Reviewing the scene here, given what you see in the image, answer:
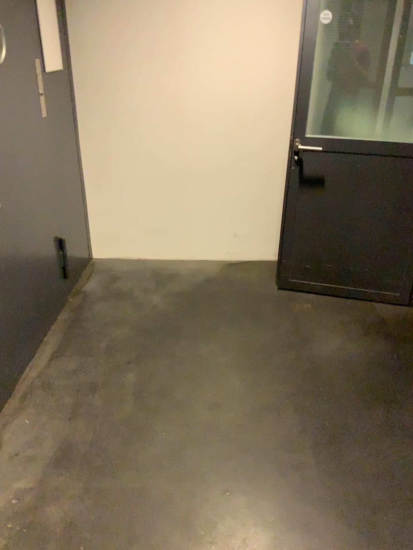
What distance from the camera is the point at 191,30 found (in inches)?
115

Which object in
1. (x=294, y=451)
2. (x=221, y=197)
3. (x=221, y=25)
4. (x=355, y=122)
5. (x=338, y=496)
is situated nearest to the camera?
(x=338, y=496)

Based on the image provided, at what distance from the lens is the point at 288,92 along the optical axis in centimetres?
309

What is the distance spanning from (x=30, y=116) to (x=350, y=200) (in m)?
1.89

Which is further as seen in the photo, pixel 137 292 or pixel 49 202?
pixel 137 292

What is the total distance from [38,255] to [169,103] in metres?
1.40

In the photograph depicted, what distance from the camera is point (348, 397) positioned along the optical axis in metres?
2.21

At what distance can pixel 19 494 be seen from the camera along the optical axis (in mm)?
1746

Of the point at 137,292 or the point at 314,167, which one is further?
the point at 137,292

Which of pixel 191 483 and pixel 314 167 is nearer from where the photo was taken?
pixel 191 483

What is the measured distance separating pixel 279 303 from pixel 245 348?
0.56 m

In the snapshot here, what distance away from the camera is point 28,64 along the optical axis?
7.64 ft

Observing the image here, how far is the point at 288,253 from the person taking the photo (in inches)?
122

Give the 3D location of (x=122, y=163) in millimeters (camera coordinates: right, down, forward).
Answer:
(-602, -767, 3320)

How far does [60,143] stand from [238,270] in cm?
153

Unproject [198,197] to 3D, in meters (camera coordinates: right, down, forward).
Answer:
(-0.06, -0.53, 3.43)

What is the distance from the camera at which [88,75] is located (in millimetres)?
3059

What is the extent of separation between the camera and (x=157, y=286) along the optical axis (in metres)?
3.25

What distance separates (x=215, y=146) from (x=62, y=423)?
2101 millimetres

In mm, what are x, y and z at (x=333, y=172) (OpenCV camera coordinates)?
(773, -588, 2771)

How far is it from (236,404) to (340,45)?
1.98 m

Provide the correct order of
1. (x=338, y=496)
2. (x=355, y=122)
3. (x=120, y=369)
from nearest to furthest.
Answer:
(x=338, y=496) < (x=120, y=369) < (x=355, y=122)

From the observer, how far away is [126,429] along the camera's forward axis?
203 centimetres
